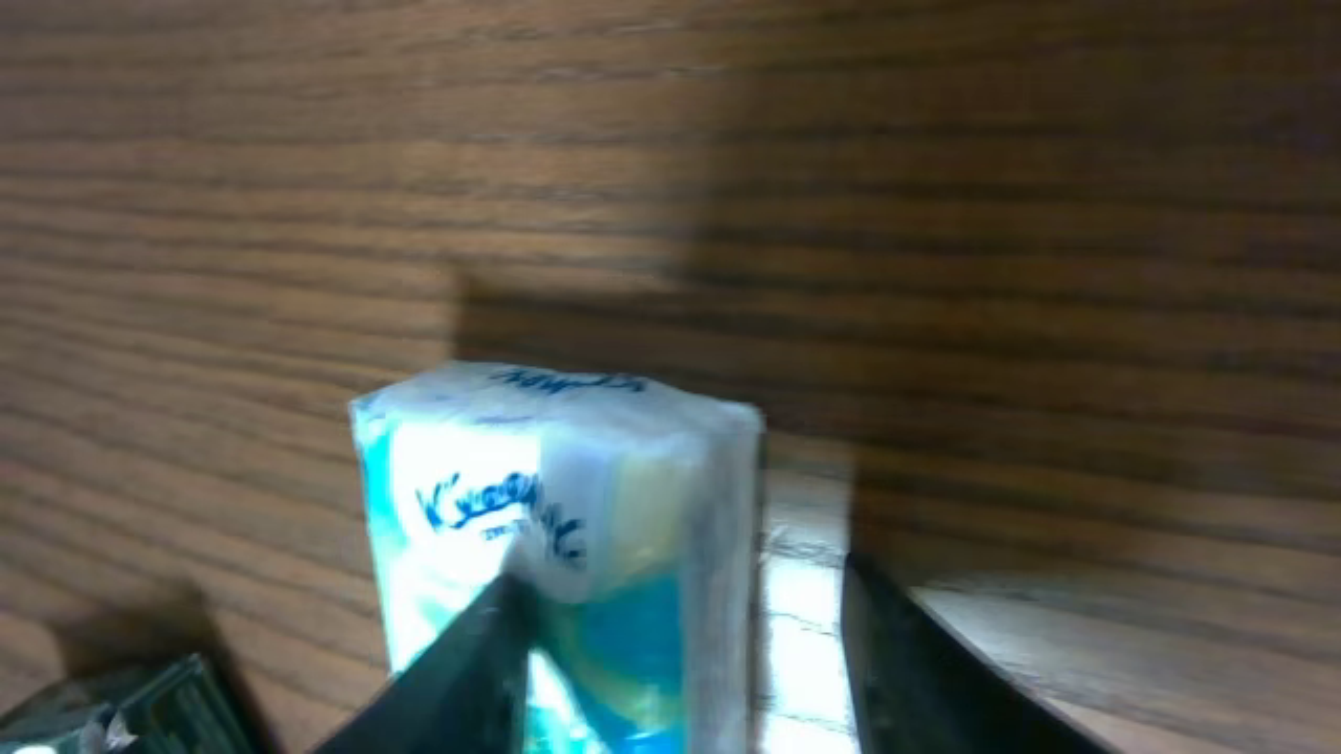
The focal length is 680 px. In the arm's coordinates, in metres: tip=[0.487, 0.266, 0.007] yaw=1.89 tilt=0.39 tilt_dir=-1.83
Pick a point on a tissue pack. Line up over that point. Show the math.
Tissue pack: pixel (570, 480)
Spot straight below the gripper: (662, 623)
Offset right in the image ≈ -0.009 m
Offset up in the image ≈ 0.024 m
Image right, in the arm's axes = (cos(yaw), sin(yaw)) = (cos(1.89), sin(1.89)) = (-0.314, 0.949)
Image up, in the arm's axes = (-sin(yaw), cos(yaw)) = (-0.949, -0.314)
Move = offset right × image right + offset up × image up = -0.009 × (-0.314, 0.949) + 0.024 × (-0.949, -0.314) = (-0.020, -0.016) m
Goal = tip + move = (0.487, 0.266) + (-0.020, -0.016) = (0.467, 0.250) m
Length of the move = √((-0.020)² + (-0.016)²) = 0.026 m
Lined up already (within 0.02 m)? 0.026 ≥ 0.02, so no
